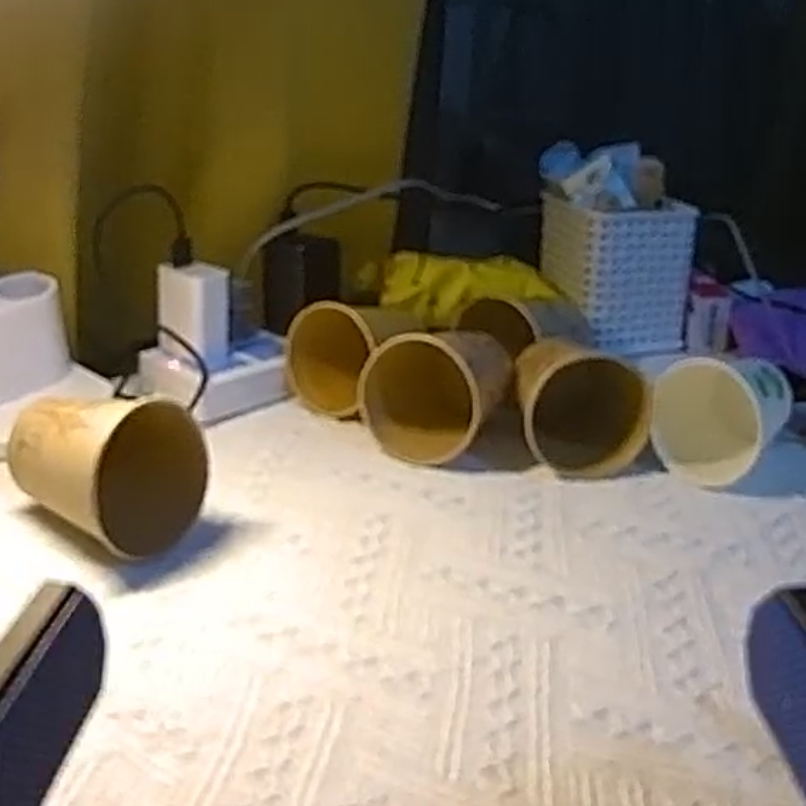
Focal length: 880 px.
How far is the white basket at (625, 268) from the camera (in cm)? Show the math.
Physical size ≈ 11.7 cm
Opposite edges: (543, 270), (690, 280)
Size in pixels = √((690 − 543)² + (280 − 270)²) = 147 px
Depth = focal length × physical size / size in pixels = 880 × 11.7 / 147 = 70.0 cm
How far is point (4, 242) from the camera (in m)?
0.49
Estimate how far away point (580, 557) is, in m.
0.41
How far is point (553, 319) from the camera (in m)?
0.57
